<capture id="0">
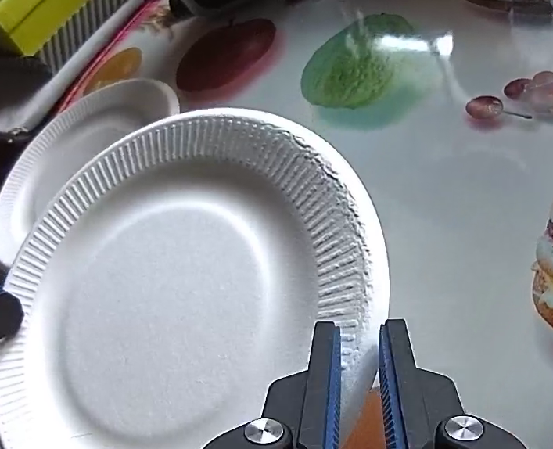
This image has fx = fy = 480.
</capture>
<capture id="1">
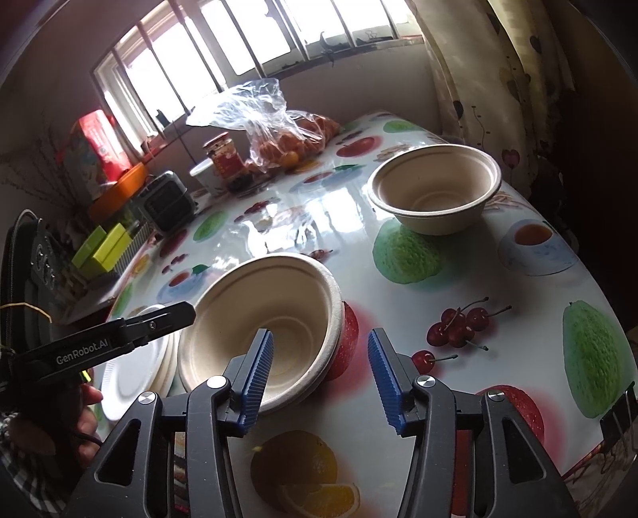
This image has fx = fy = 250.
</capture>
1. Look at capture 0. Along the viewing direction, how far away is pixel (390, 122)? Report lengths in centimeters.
24.7 centimeters
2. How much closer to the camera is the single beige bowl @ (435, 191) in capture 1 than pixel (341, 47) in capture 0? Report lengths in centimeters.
5.5 centimeters
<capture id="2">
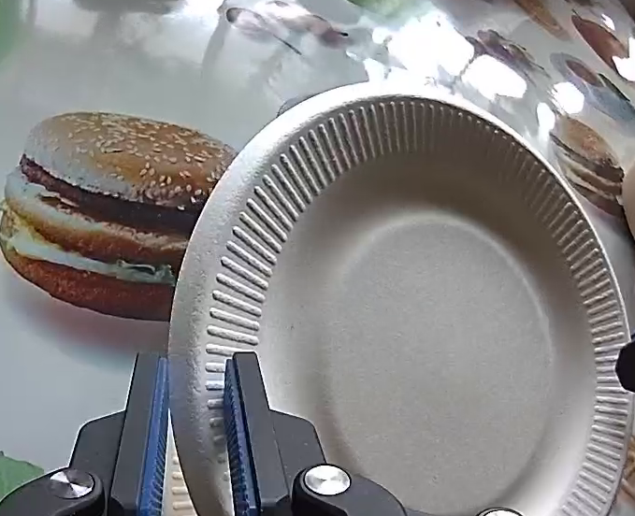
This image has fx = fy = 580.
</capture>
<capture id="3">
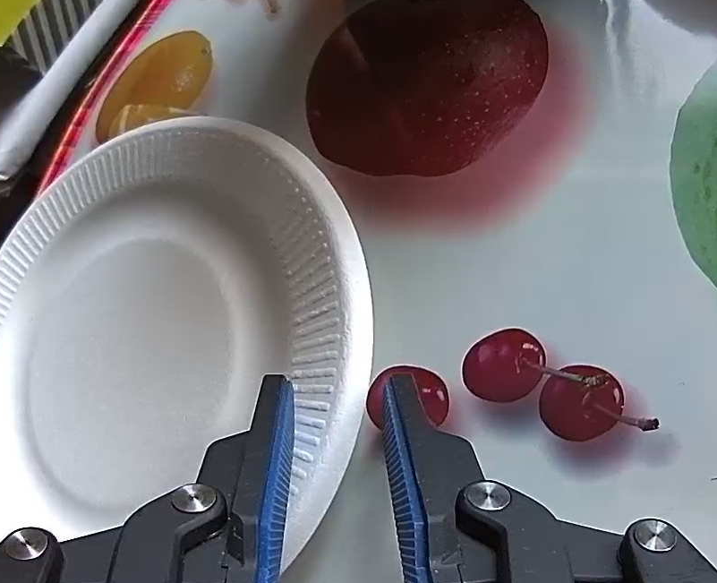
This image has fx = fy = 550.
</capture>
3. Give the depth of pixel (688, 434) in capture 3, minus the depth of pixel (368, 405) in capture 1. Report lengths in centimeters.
-3.6 centimeters
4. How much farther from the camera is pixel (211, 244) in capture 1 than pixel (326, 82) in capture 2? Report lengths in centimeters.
11.4 centimeters
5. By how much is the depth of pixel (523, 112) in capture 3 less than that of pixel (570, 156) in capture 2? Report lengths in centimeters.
20.6 centimeters
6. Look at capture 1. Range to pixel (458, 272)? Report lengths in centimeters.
17.8 centimeters
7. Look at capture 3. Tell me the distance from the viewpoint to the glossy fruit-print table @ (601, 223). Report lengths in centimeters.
13.0 centimeters
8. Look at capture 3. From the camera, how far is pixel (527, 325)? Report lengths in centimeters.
12.9 centimeters
